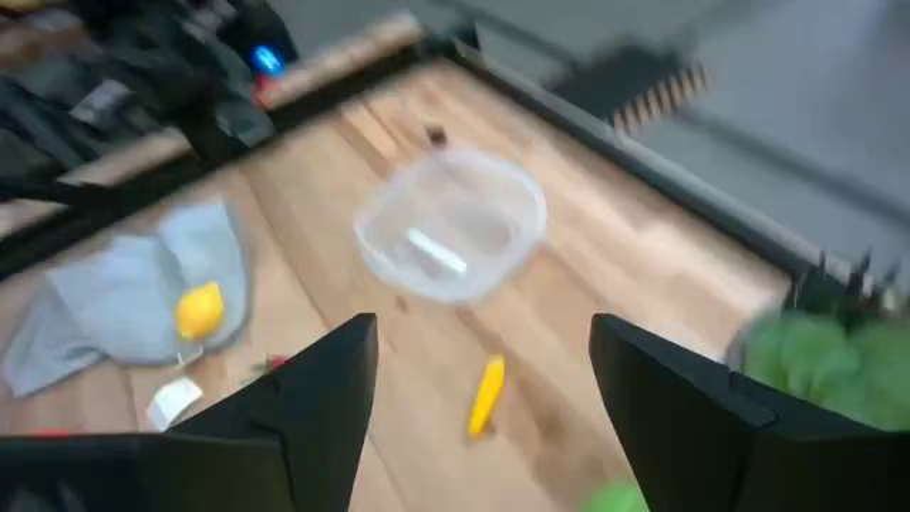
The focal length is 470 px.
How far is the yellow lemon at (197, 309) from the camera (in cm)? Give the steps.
Actual size: about 4.5 cm
Opposite edges: (191, 291), (207, 333)
Size in the image = sqrt((207 - 191)^2 + (333 - 291)^2) = 45 px
Distance from the camera = focal length * actual size / size in the image = 470 * 4.5 / 45 = 47.0 cm
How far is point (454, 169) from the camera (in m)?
0.548
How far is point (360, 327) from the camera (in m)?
0.095
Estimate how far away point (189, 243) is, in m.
0.501
